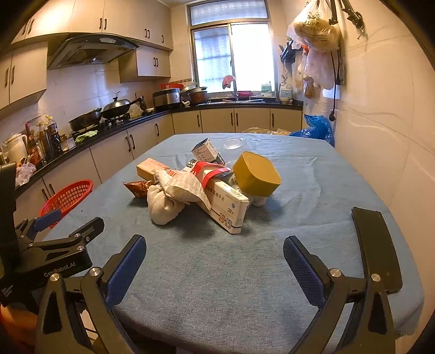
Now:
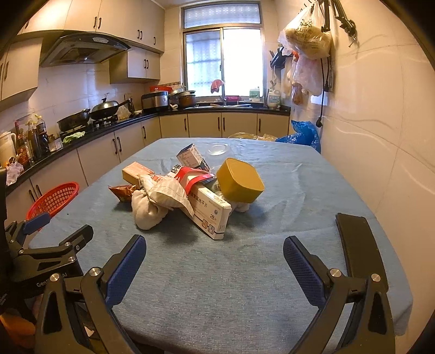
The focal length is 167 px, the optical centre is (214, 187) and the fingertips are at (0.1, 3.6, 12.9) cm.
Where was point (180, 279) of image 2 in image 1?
[196, 274]
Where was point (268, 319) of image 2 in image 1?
[284, 315]
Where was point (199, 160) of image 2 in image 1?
[215, 154]
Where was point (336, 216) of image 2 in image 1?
[352, 210]
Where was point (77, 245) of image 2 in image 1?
[87, 236]
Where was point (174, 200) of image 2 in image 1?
[190, 193]
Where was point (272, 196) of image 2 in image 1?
[287, 189]
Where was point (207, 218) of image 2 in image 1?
[224, 212]
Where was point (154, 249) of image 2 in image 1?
[169, 244]
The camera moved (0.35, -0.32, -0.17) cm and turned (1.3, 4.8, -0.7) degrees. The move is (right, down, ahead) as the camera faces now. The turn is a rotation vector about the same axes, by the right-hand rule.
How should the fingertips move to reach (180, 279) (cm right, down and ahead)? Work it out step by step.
In image 1: (196, 274)
Lens distortion: too large to triangulate
Depth: about 16.5 cm
Right of the camera: about -3.8 cm
Down from the camera: about 10.4 cm
From the fingertips = (right, down, depth) - fingertips = (-3.8, 10.4, 16.5) - (0.1, 3.6, 12.9) = (-3.9, 6.8, 3.6) cm
If I closed now, would that point be between the fingertips? no
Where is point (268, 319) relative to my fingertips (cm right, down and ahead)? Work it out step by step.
In image 1: (284, 315)
Lens distortion: too large to triangulate
Depth: about 11.7 cm
Right of the camera: about 5.3 cm
Down from the camera: about 12.8 cm
From the fingertips = (right, down, depth) - fingertips = (5.3, 12.8, 11.7) - (0.1, 3.6, 12.9) = (5.2, 9.2, -1.2) cm
If I closed now, would that point be between the fingertips? no
